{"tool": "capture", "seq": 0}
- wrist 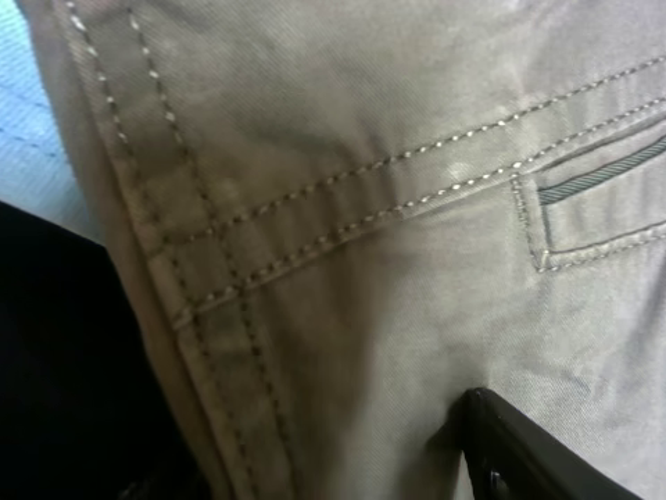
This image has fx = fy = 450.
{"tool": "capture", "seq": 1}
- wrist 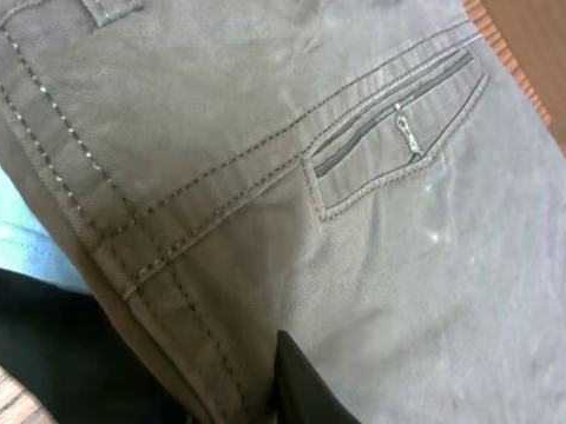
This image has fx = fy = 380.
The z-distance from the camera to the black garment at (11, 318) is 13.1cm.
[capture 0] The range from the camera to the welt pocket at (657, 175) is 9.3cm.
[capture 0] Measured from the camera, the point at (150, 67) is 6.2cm away.
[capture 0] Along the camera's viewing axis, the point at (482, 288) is 8.3cm out.
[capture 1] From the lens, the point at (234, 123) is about 14.2cm away.
